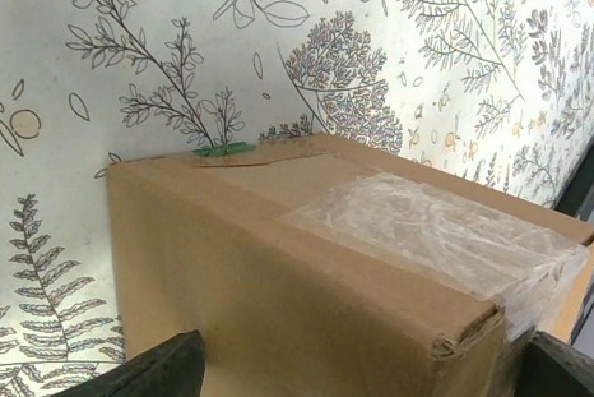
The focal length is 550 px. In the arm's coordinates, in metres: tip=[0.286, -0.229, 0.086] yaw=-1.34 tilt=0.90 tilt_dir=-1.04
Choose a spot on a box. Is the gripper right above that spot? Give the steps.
Box: at (365, 276)
Spot straight below the gripper: (361, 337)
Gap right in the image: about -0.013 m
Gap up in the image: about 0.034 m
Image right, in the arm's axes = (cos(yaw), sin(yaw)) = (cos(-1.34), sin(-1.34)) = (0.229, -0.973)
Image up, in the arm's axes = (-sin(yaw), cos(yaw)) = (0.973, 0.229)
Move = gap right * image right + gap up * image up = -0.013 * (0.229, -0.973) + 0.034 * (0.973, 0.229) = (0.030, 0.020) m
Goal = tip + move = (0.286, -0.229) + (0.030, 0.020) = (0.316, -0.209) m
Distance to move = sqrt(0.030^2 + 0.020^2) = 0.036 m
Lined up (within 0.02 m)? 0.036 >= 0.02, so no
